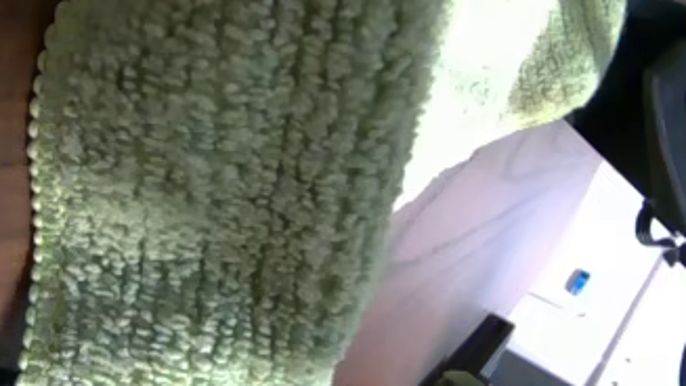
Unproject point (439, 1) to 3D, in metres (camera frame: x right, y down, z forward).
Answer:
(0.009, -0.019, 0.068)

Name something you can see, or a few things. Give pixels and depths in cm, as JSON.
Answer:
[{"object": "cloth", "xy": [236, 162], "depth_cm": 7.4}]

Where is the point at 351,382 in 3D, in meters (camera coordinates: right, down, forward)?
(0.002, 0.074, 0.273)

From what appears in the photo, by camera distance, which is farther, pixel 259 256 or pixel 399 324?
pixel 399 324

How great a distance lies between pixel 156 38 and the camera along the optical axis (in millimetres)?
67

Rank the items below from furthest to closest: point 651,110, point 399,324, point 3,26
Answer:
point 399,324 > point 651,110 > point 3,26

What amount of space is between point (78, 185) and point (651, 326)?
3822mm

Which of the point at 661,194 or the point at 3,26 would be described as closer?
the point at 3,26

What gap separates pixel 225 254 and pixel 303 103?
0.81 inches

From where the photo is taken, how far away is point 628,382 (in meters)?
3.62

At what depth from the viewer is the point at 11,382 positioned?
8.6cm

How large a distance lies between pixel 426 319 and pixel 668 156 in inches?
5.64

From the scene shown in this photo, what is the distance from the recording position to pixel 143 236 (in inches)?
3.05

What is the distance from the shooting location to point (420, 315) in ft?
1.09

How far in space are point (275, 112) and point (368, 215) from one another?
0.051 feet

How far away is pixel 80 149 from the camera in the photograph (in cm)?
7.3

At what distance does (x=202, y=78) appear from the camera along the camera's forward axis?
0.07 metres

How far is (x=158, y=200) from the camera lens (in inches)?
2.97
